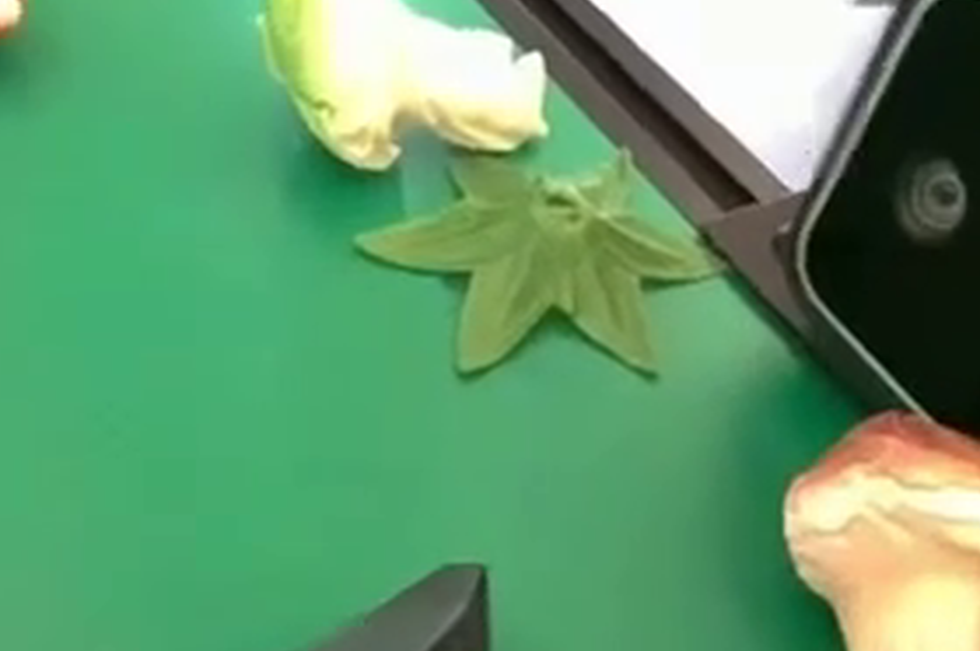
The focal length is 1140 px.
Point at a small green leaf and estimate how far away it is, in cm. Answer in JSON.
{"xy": [439, 243], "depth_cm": 14.4}
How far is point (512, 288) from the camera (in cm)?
14.0
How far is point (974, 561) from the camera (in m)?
0.106
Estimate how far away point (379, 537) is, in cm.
11.9
